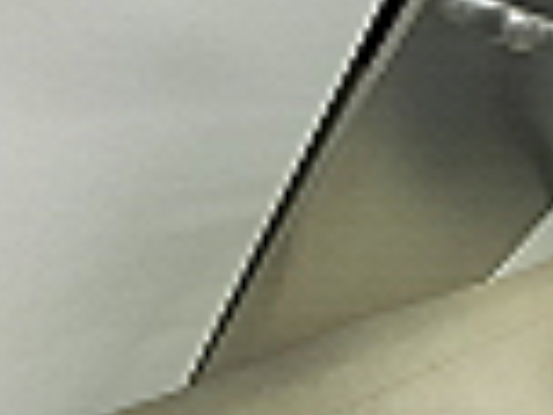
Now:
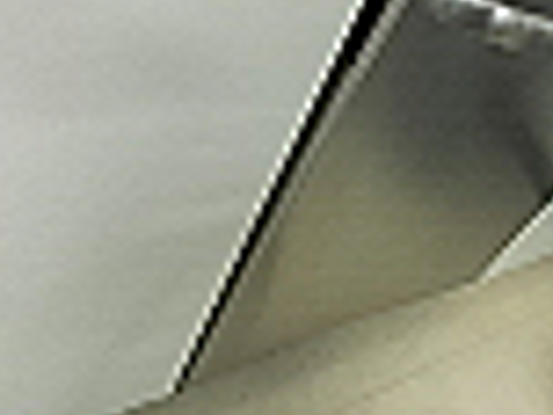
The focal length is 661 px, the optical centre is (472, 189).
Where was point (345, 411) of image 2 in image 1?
[353, 408]
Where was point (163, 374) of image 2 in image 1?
[178, 368]
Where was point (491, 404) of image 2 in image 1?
[498, 403]
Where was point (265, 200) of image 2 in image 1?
[280, 200]
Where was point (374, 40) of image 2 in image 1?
[389, 45]
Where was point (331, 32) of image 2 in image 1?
[345, 39]
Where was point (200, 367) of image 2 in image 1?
[214, 361]
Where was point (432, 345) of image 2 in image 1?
[441, 344]
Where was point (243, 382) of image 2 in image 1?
[253, 377]
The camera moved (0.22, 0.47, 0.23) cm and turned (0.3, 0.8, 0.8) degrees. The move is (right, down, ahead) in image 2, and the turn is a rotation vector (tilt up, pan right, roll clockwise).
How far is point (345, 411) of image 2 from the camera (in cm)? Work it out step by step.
In image 1: (353, 408)
Lens distortion: small
With the camera's turn undone = (353, 408) rotated by (-0.3, -0.8, -0.8) degrees = (346, 414)
Shift in y = 414 − 411 = 3 px, too small to triangulate
Depth ≈ 112.4 cm
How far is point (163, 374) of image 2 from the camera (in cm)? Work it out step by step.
In image 1: (178, 368)
Lens distortion: small
With the camera's turn undone = (178, 368) rotated by (-0.3, -0.8, -0.8) degrees = (169, 377)
Shift in x = 169 − 163 = 6 px, too small to triangulate
Depth ≈ 85.0 cm
